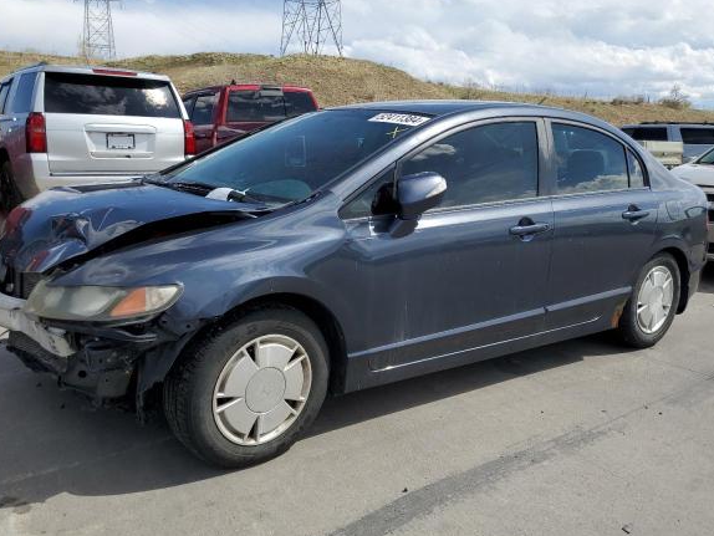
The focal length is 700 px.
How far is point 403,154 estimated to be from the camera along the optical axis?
11.6ft

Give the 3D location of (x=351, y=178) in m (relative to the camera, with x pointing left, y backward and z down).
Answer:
(0.03, -3.40, -0.43)

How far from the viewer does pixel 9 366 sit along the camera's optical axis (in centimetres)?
415

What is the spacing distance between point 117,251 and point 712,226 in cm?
644

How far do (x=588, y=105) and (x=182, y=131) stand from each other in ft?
148

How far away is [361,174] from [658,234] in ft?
8.18

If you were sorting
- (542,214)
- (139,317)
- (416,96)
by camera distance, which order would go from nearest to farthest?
(139,317) < (542,214) < (416,96)

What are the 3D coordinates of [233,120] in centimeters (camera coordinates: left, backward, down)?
(200, -1137, -240)

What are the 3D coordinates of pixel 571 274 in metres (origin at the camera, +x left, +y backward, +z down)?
(-1.30, -4.29, 0.04)

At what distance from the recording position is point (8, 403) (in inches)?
144

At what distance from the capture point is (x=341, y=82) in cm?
3713

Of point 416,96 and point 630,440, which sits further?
point 416,96

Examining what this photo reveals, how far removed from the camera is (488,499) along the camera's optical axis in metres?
3.01

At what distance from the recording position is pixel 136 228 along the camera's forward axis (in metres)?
3.00

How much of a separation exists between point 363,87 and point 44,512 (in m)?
36.0

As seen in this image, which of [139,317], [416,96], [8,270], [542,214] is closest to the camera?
[139,317]

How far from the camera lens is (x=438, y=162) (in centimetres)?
370

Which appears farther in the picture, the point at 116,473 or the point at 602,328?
the point at 602,328

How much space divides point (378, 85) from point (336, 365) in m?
36.7

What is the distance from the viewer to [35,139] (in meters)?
7.31

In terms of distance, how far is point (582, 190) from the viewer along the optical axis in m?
4.44

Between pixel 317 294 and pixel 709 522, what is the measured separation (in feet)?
6.22

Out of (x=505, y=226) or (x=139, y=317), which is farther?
(x=505, y=226)
